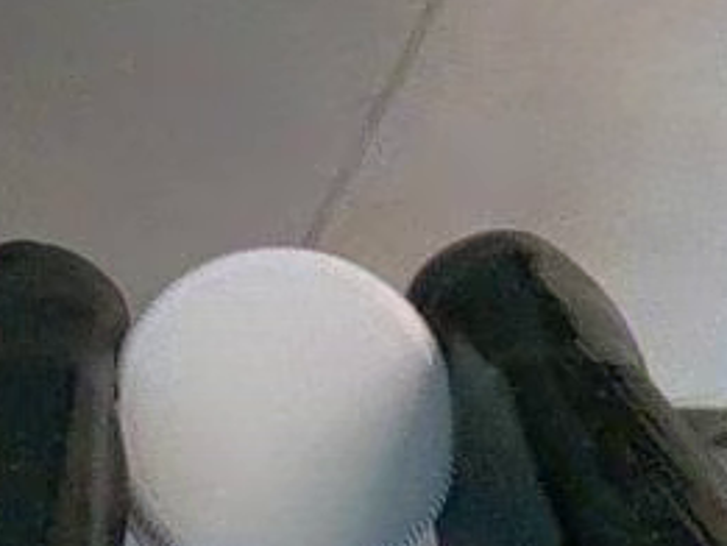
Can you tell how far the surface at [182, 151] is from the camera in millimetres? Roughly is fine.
644 mm
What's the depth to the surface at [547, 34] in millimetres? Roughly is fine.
646 mm
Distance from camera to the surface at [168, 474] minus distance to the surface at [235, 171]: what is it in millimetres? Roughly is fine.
-562 mm
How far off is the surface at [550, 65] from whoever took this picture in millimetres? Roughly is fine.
649 mm
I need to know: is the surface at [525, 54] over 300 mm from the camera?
yes
